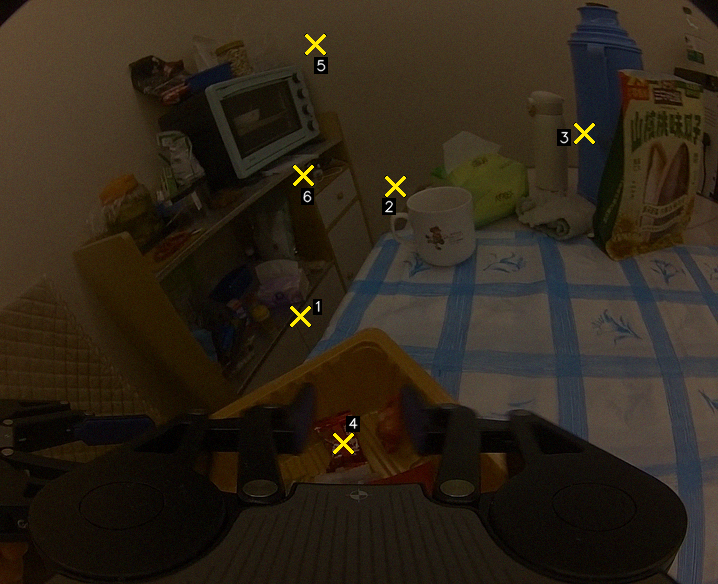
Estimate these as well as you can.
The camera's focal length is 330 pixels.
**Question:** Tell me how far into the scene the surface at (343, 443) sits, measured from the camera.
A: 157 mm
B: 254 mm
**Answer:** B: 254 mm

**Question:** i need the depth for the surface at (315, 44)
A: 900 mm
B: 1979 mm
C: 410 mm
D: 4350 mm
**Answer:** A: 900 mm

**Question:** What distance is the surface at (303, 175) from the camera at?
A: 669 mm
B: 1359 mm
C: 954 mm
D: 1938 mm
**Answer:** C: 954 mm

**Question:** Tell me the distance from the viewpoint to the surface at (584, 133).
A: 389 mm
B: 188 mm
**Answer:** A: 389 mm

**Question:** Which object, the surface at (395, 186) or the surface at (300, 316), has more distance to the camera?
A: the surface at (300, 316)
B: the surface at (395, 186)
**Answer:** B: the surface at (395, 186)

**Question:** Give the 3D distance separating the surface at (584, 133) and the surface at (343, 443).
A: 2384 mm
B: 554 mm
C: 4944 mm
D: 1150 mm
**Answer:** B: 554 mm

